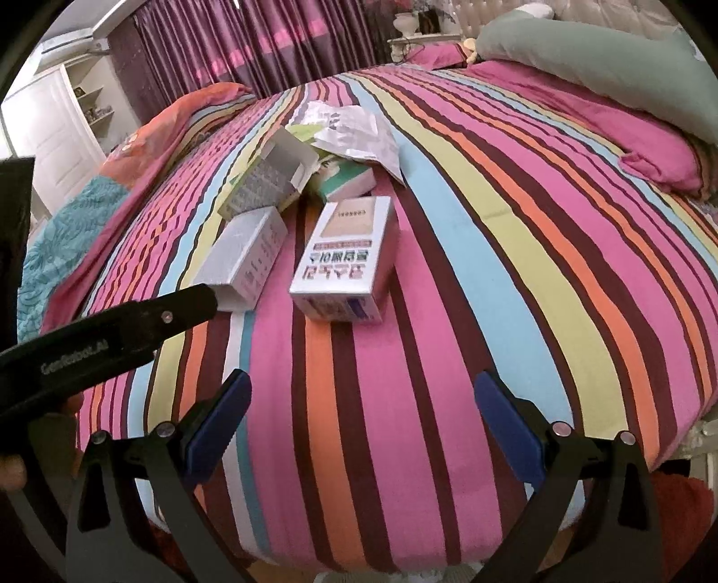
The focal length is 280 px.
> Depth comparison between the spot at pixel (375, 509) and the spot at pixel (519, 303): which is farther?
the spot at pixel (519, 303)
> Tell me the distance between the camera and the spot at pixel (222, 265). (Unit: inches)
about 6.9 in
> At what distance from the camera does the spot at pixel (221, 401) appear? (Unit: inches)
about 3.2 in
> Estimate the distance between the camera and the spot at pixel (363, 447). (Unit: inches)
about 4.5 in
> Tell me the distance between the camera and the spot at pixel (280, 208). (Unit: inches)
about 8.4 in
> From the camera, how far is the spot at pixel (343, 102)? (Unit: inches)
about 20.1 in
